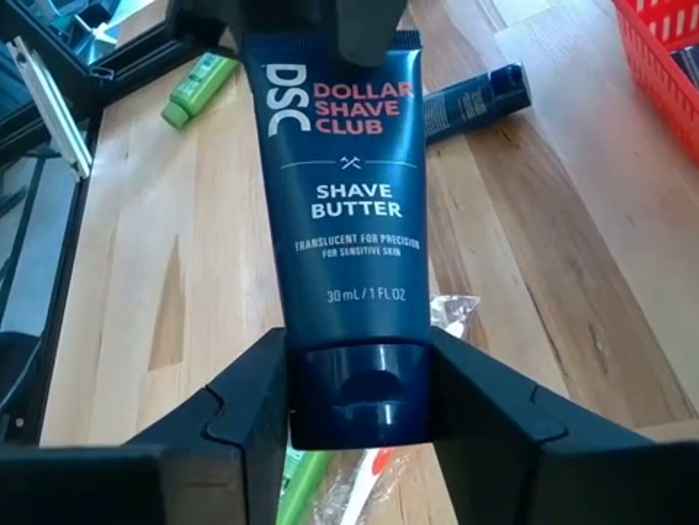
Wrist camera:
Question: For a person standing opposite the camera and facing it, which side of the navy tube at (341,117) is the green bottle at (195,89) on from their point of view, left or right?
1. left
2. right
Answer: 2.

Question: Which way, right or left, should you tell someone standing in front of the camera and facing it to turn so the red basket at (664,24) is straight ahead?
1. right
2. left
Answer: 2.

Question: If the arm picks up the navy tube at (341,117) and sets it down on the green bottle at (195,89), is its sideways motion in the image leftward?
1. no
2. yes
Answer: 2.

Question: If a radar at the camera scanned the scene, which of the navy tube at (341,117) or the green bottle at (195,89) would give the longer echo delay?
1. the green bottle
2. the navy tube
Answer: 1.

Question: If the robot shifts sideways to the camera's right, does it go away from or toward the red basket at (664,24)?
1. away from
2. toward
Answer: 2.

